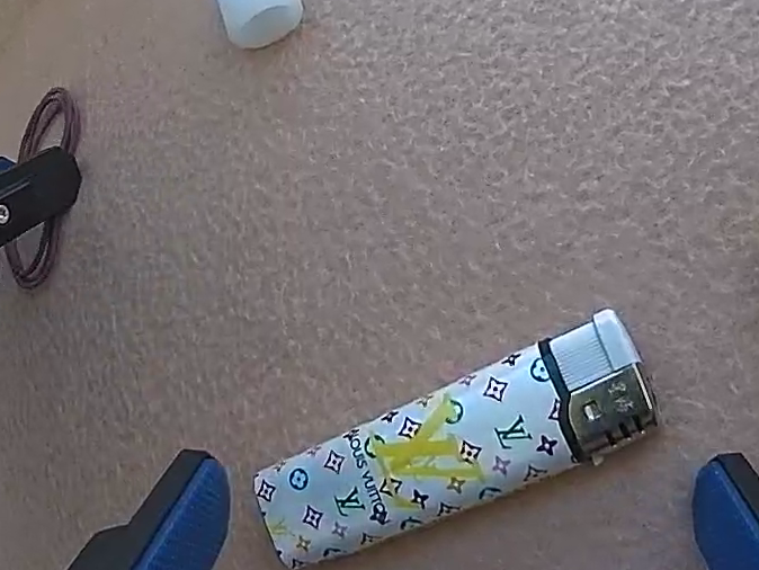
To get the white lighter to the horizontal middle of the wrist-camera image, which way does it need to be moved sideways?
Options: right | left
left
Please say whether the white lighter is narrow enough for gripper fingers that open to 2 inches.
Options: Yes | No
Yes
